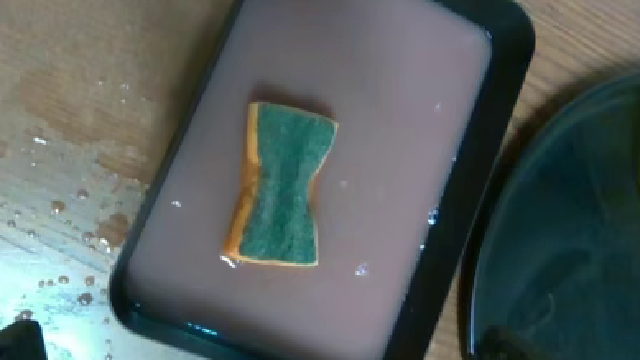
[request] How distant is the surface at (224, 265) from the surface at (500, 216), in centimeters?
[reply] 19.1 cm
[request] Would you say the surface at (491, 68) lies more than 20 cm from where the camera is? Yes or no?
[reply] yes
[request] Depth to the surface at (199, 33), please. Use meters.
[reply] 0.319 m
